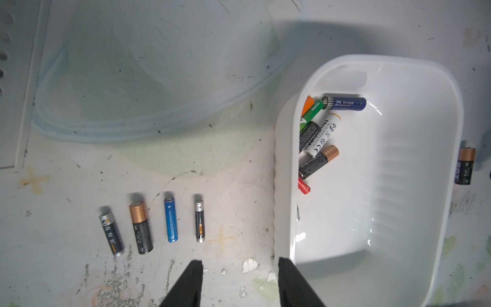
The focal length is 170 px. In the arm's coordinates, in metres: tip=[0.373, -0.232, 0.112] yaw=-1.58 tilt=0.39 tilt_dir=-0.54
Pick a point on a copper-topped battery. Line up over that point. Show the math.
Copper-topped battery: pixel (137, 207)
Spot straight below the gripper: (223, 196)
Error right in the image ≈ -0.084 m
Error up in the image ≈ -0.001 m
Image right, in the arm's axes = (cos(yaw), sin(yaw)) = (cos(-1.58), sin(-1.58)) = (-0.009, -1.000)
Image up, in the arm's axes = (-sin(yaw), cos(yaw)) = (1.000, -0.009)
Move = error right · image right + error up · image up = -0.084 · (-0.009, -1.000) + (-0.001) · (1.000, -0.009) = (0.000, 0.084) m
New position = tip + move = (0.373, -0.232) + (0.000, 0.084) = (0.373, -0.148) m
Distance to move = √(0.000² + 0.084²) = 0.084 m
Lined up before the move (within 0.02 m)? 0.084 ≥ 0.02, so no
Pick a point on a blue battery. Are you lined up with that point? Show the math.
Blue battery: pixel (169, 203)
Spot straight below the gripper: (223, 196)
Error right in the image ≈ -0.055 m
Error up in the image ≈ 0.000 m
Image right, in the arm's axes = (cos(yaw), sin(yaw)) = (cos(-1.58), sin(-1.58)) = (-0.009, -1.000)
Image up, in the arm's axes = (-sin(yaw), cos(yaw)) = (1.000, -0.009)
Move = error right · image right + error up · image up = -0.055 · (-0.009, -1.000) + 0.000 · (1.000, -0.009) = (0.000, 0.055) m
New position = tip + move = (0.373, -0.232) + (0.000, 0.055) = (0.373, -0.177) m
Distance to move = √(0.000² + 0.055²) = 0.055 m
Lined up (within 0.02 m)? 0.055 ≥ 0.02, so no
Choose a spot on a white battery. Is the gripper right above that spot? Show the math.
White battery: pixel (331, 122)
Spot straight below the gripper: (223, 196)
Error right in the image ≈ 0.118 m
Error up in the image ≈ 0.076 m
Image right, in the arm's axes = (cos(yaw), sin(yaw)) = (cos(-1.58), sin(-1.58)) = (-0.009, -1.000)
Image up, in the arm's axes = (-sin(yaw), cos(yaw)) = (1.000, -0.009)
Move = error right · image right + error up · image up = 0.118 · (-0.009, -1.000) + 0.076 · (1.000, -0.009) = (0.075, -0.119) m
New position = tip + move = (0.373, -0.232) + (0.075, -0.119) = (0.448, -0.351) m
Distance to move = √(0.075² + (-0.119)²) = 0.141 m
Lined up (within 0.02 m)? 0.141 ≥ 0.02, so no
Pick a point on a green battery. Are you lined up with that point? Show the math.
Green battery: pixel (317, 107)
Spot straight below the gripper: (223, 196)
Error right in the image ≈ 0.101 m
Error up in the image ≈ 0.091 m
Image right, in the arm's axes = (cos(yaw), sin(yaw)) = (cos(-1.58), sin(-1.58)) = (-0.009, -1.000)
Image up, in the arm's axes = (-sin(yaw), cos(yaw)) = (1.000, -0.009)
Move = error right · image right + error up · image up = 0.101 · (-0.009, -1.000) + 0.091 · (1.000, -0.009) = (0.090, -0.102) m
New position = tip + move = (0.373, -0.232) + (0.090, -0.102) = (0.463, -0.334) m
Distance to move = √(0.090² + (-0.102)²) = 0.136 m
Lined up (within 0.02 m)? 0.136 ≥ 0.02, so no
